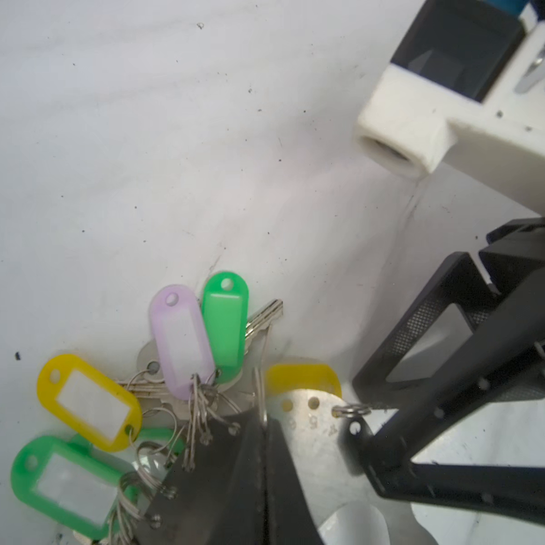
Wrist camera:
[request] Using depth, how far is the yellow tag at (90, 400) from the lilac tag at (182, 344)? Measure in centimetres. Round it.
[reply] 4 cm
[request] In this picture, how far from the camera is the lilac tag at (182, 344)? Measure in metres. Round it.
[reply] 0.14 m
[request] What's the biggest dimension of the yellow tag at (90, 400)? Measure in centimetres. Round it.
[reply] 5 cm
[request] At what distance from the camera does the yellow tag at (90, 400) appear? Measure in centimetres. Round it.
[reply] 12 cm
